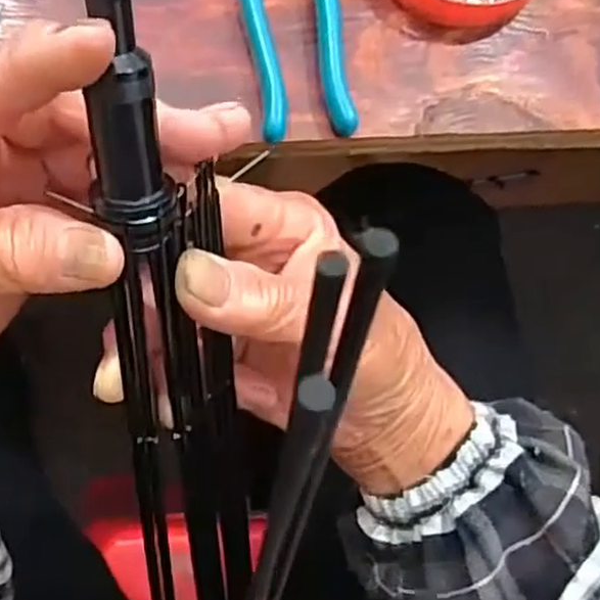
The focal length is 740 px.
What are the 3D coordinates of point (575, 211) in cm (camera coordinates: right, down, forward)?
(43.7, -14.1, 125.4)

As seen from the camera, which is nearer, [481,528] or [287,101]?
[481,528]

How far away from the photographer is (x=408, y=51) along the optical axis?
0.328 meters

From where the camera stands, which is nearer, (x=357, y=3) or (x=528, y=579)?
(x=528, y=579)

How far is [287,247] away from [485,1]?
159mm

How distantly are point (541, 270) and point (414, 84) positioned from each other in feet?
3.291

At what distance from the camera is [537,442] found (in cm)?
28.0

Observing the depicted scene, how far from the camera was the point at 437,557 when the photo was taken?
0.271 meters

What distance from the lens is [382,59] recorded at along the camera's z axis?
32.6 centimetres

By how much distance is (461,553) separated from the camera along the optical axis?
268 millimetres

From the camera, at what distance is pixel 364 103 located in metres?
0.318

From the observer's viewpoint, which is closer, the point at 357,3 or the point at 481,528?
the point at 481,528

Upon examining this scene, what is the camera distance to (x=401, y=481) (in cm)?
28.1

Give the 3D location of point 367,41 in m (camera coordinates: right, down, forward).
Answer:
(0.027, -0.111, 0.326)

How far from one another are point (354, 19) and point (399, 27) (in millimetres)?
20

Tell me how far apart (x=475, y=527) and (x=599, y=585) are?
5.0 centimetres

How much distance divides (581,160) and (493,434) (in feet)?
3.440

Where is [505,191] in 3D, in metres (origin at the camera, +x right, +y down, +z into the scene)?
(0.317, -0.169, 1.215)

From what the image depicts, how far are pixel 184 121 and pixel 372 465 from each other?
0.494ft

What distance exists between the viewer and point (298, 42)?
31.9cm

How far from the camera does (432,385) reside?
0.277 metres
